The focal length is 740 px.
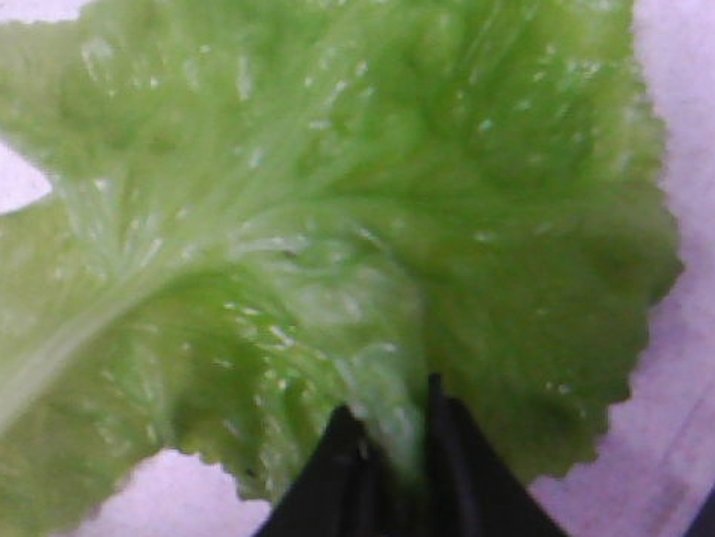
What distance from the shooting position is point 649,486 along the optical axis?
13.5 cm

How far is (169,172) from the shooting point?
0.131 m

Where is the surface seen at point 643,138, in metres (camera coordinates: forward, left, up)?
(0.134, -0.052, 0.024)

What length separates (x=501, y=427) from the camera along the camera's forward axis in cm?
12.2

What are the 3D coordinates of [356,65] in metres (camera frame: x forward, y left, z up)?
(0.130, 0.000, 0.036)

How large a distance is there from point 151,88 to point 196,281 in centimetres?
3.8

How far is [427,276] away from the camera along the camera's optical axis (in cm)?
11.9

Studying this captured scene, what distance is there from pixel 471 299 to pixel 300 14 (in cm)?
6.1

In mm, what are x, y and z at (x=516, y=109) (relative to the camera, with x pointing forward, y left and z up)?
(134, -29, 29)

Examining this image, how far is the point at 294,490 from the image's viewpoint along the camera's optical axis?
0.088 metres

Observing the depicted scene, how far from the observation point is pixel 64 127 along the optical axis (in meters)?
0.132

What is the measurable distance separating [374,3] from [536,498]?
90 millimetres

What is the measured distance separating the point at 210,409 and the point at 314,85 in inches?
2.34

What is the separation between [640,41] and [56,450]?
0.424 feet

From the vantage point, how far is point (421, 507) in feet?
0.337

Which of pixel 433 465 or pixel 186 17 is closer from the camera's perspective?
pixel 433 465

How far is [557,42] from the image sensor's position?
0.446ft

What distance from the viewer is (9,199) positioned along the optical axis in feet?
0.465

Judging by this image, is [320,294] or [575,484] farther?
[575,484]

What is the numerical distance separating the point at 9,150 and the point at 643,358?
0.407ft
